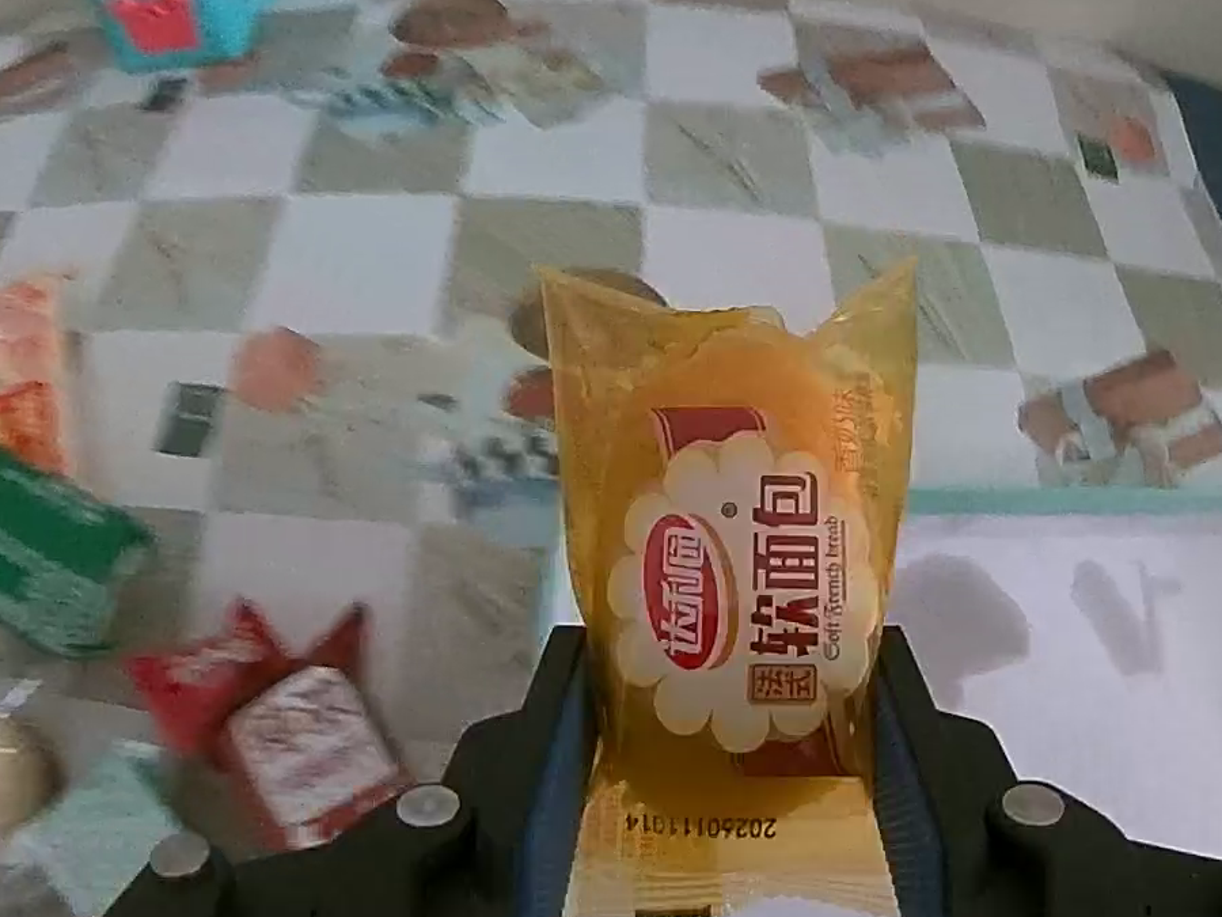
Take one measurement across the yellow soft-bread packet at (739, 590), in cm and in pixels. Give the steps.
True span: about 4.1 cm
Edge pixels: (576, 596), (888, 586)
Span in pixels = sqrt((888 - 576)^2 + (596 - 586)^2) = 312 px
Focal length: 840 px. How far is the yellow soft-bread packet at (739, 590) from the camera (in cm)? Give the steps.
Distance from the camera = focal length * true span / span in pixels = 840 * 4.1 / 312 = 11.0 cm
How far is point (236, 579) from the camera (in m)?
0.208
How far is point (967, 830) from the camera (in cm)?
7.3
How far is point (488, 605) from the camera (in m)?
0.221
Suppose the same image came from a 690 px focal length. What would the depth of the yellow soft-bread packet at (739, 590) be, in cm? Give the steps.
Distance from the camera = focal length * true span / span in pixels = 690 * 4.1 / 312 = 9.1 cm
